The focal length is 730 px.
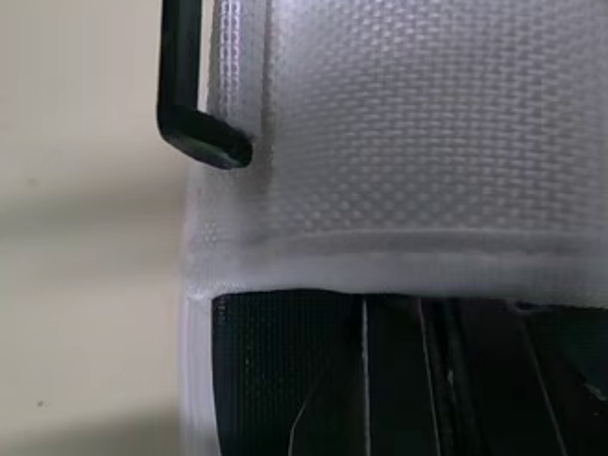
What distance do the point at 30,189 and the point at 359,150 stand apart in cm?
7.1

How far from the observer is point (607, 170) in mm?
74

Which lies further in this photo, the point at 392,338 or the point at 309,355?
the point at 309,355

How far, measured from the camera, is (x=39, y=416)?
11.7 centimetres

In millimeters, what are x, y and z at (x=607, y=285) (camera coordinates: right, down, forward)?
(32, 6, 73)

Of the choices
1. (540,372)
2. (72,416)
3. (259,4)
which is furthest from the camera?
(72,416)

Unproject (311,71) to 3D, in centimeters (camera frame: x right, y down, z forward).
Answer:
(0.1, -1.9, 8.8)

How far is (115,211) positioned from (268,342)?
4.0 centimetres

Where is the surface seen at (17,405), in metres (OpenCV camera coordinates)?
(-0.045, 0.028, 0.117)

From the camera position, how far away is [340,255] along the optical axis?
0.080 metres

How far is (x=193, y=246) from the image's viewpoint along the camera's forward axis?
10.1cm

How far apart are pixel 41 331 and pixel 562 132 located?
0.088m

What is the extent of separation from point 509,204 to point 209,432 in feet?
0.202

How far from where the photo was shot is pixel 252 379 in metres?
0.109

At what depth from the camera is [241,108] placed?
0.292ft

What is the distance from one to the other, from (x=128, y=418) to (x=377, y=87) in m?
0.069

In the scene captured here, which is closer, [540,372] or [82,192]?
[540,372]

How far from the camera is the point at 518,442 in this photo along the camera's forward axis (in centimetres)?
6.3

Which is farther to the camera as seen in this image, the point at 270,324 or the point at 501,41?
the point at 270,324

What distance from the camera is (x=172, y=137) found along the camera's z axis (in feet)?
0.250

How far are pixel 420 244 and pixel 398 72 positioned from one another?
0.021 meters

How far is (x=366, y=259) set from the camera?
0.079 meters

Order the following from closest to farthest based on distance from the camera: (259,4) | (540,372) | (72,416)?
(540,372), (259,4), (72,416)
